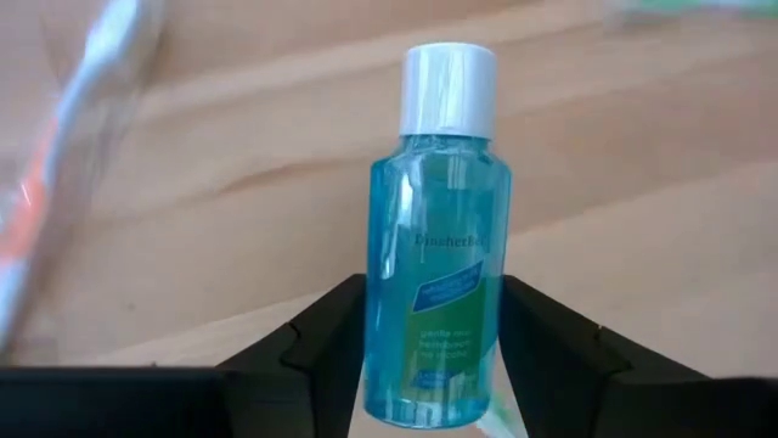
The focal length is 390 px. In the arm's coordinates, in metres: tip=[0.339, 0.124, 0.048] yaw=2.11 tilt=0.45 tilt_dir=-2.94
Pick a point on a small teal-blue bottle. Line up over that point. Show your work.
Small teal-blue bottle: at (437, 274)
Going straight down, the gripper lands at: (429, 291)
Gap right in the image ≈ -0.003 m
Gap up in the image ≈ 0.007 m
Image right, in the arm's axes = (cos(yaw), sin(yaw)) = (cos(2.11), sin(2.11)) = (-0.513, 0.858)
Image up, in the arm's axes = (-sin(yaw), cos(yaw)) = (-0.858, -0.513)
Move = gap right · image right + gap up · image up = -0.003 · (-0.513, 0.858) + 0.007 · (-0.858, -0.513) = (-0.004, -0.006) m
Target = tip + move = (0.339, 0.124) + (-0.004, -0.006) = (0.335, 0.118) m
Length of the move = √((-0.004)² + (-0.006)²) = 0.007 m
Lined up before the move (within 0.02 m)? 0.007 < 0.02, so yes
